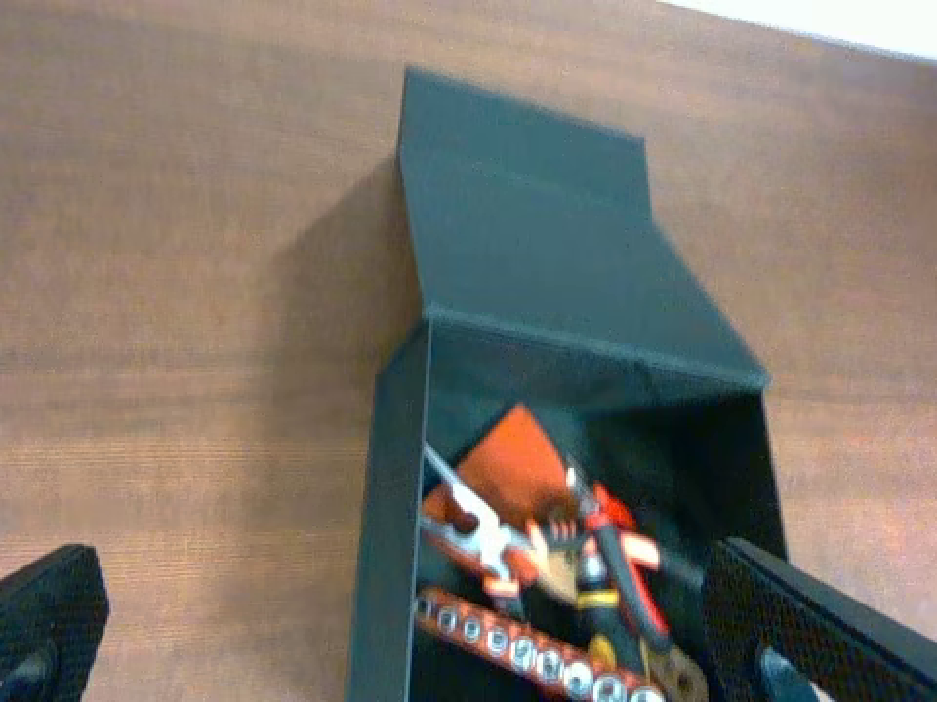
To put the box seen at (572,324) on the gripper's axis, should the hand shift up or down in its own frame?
down
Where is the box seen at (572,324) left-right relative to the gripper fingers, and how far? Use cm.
right 8.2
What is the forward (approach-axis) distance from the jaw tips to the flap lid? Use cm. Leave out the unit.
27.5
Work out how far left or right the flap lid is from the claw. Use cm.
right 7.9
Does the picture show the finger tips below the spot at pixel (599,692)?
no
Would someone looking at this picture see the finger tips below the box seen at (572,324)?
yes
